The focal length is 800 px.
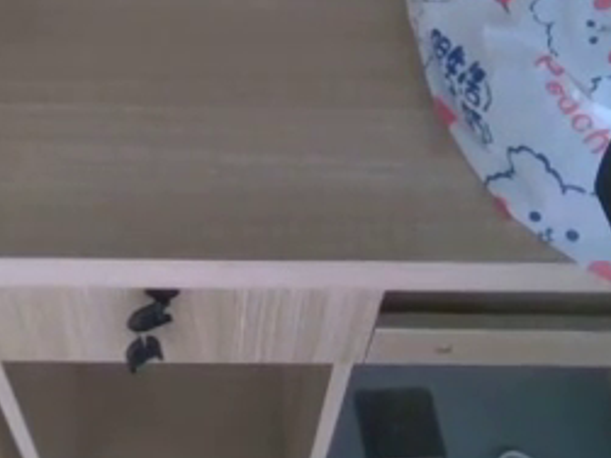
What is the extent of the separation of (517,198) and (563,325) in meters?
0.125

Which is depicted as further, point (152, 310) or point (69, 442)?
point (69, 442)

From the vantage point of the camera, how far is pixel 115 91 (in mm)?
532

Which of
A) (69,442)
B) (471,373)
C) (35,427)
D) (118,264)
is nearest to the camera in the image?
(118,264)

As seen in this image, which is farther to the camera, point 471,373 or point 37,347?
point 471,373

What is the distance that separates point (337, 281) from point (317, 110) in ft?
0.417

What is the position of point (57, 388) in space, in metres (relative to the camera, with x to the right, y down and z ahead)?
(-0.258, 0.168, 0.808)

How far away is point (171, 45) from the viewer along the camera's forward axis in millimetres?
565

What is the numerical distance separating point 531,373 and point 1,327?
89.1 centimetres

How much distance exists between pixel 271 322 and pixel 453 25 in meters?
0.222

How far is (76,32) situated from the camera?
562 millimetres

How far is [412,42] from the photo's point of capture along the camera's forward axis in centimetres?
59.1

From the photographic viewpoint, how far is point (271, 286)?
0.474m

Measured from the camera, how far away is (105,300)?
0.484 meters

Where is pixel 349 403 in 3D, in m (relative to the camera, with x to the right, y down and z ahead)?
(0.058, 0.250, 1.161)

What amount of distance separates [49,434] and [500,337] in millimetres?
452

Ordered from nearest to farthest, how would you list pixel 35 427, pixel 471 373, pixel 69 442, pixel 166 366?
pixel 35 427
pixel 69 442
pixel 166 366
pixel 471 373

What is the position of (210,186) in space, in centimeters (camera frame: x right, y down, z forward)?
(-6.0, -2.5, 48.9)

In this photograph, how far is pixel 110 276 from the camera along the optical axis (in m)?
0.459

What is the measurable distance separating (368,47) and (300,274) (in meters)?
0.200

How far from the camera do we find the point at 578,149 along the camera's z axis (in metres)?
0.438

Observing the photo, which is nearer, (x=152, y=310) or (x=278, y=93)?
(x=152, y=310)

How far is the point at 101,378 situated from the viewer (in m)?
0.993
